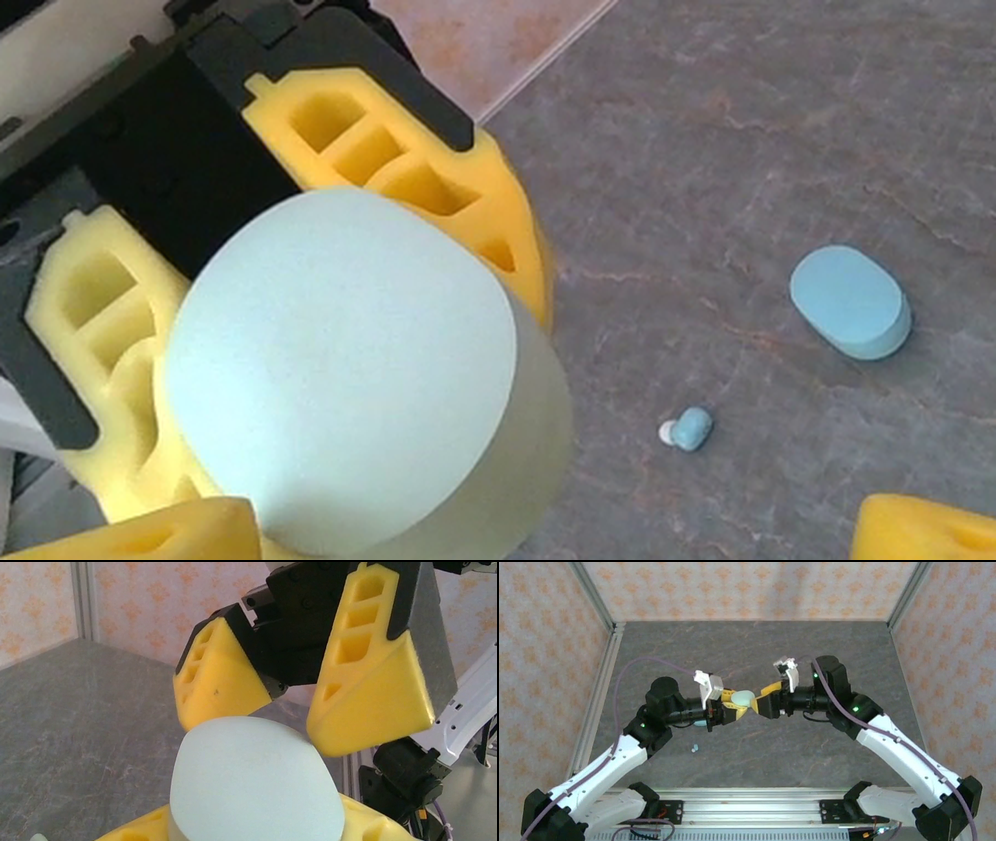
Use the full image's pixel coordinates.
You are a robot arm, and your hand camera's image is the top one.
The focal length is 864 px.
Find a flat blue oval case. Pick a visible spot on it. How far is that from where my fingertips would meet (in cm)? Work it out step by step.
Where the fingertips would meet: pixel (556, 537), depth ≈ 9.3 cm
Flat blue oval case: pixel (852, 302), depth ≈ 39.5 cm
Forward = object depth - fingertip depth = 39.5 - 9.3 = 30.2 cm
Right of the fingertips ≈ 13.7 cm
Down from the fingertips ≈ 0.6 cm
Distance = √(forward² + right² + down²) = √(30.2² + 13.7² + 0.6²) = 33.2 cm
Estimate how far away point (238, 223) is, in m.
0.168
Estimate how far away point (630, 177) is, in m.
0.563
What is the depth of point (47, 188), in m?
0.143
